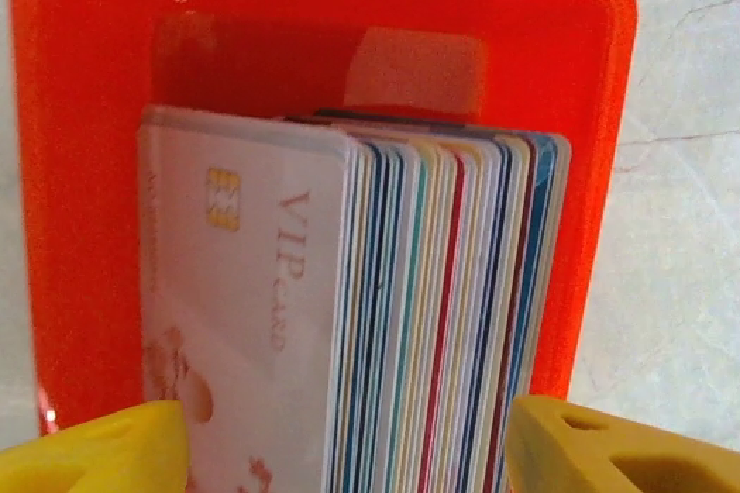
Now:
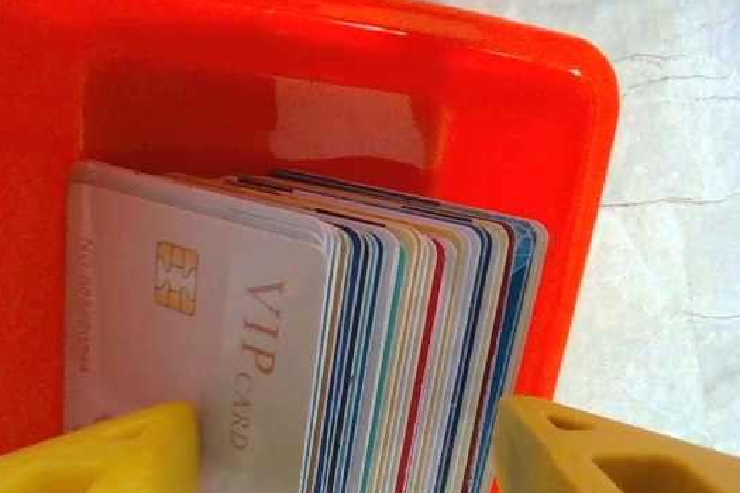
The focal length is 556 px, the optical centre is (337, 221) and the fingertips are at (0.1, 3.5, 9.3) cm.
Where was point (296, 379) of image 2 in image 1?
[323, 282]
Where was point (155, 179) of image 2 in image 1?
[208, 114]
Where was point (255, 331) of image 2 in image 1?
[288, 240]
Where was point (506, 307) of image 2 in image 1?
[531, 220]
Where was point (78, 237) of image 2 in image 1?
[145, 172]
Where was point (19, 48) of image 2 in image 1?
[89, 1]
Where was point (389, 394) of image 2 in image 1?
[418, 302]
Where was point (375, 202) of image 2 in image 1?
[406, 127]
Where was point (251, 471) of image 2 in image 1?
[289, 371]
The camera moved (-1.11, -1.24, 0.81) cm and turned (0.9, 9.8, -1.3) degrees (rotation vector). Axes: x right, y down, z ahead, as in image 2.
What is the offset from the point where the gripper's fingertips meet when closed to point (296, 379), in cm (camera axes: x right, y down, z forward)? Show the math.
Same point in image 1: (323, 282)
Lens distortion: small
With the camera's turn undone = (323, 282) rotated by (-0.9, -9.8, 1.3) degrees = (225, 291)
Disparity in y = 291 - 379 = -88 px
Pixels from centre = 291 - 221 = 70 px
Depth = (focal length * move down - pixels from centre * move ahead) / disparity = (556 * (-1.24) - 70 * 0.81) / (-88) = (-689.44 - 56.7) / (-88) = -746.14 / (-88) = 8.5 cm
Right of the camera = (x - centre x) * depth / focal length = (296 - 337) * 8.5 / 556 = -0.6 cm
Down from the camera = (y - centre y) * depth / focal length = (379 - 221) * 8.5 / 556 = 2.4 cm
Offset = (right, down, depth) - fingertips = (-0.6, 2.4, 8.5) - (0.1, 3.5, 9.3) = (-0.7, -1.1, -0.8) cm
Would the fingertips close on that exact spot? maybe
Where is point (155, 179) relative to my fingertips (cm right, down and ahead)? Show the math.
Same point in image 1: (208, 114)
Lens distortion: small
With the camera's turn undone = (208, 114) rotated by (-0.9, -9.8, 1.3) degrees = (106, 113)
Disparity in y = 113 - 179 = -66 px
Pixels from centre = 113 - 221 = -108 px
Depth = (focal length * move down - pixels from centre * move ahead) / disparity = (556 * (-1.24) - (-108) * 0.81) / (-66) = (-689.44 - (-87.48)) / (-66) = -601.96 / (-66) = 9.1 cm
Right of the camera = (x - centre x) * depth / focal length = (155 - 337) * 9.1 / 556 = -3.0 cm
Down from the camera = (y - centre y) * depth / focal length = (179 - 221) * 9.1 / 556 = -0.7 cm
Offset = (right, down, depth) - fingertips = (-3.0, -0.7, 9.1) - (0.1, 3.5, 9.3) = (-3.1, -4.2, -0.2) cm
Would the fingertips close on that exact spot? no
